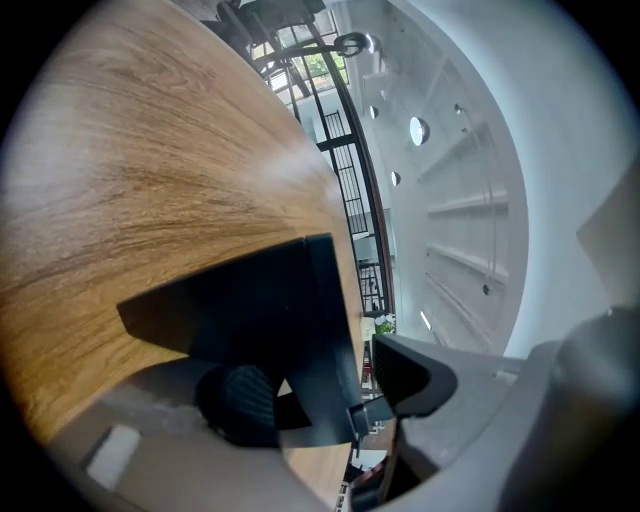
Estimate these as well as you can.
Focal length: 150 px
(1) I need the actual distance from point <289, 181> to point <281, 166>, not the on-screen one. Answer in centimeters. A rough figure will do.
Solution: 3 centimetres
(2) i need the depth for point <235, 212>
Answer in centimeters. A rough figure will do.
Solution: 12 centimetres
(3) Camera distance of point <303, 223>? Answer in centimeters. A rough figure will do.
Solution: 27 centimetres
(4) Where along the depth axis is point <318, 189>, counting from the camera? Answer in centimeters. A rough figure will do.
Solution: 39 centimetres
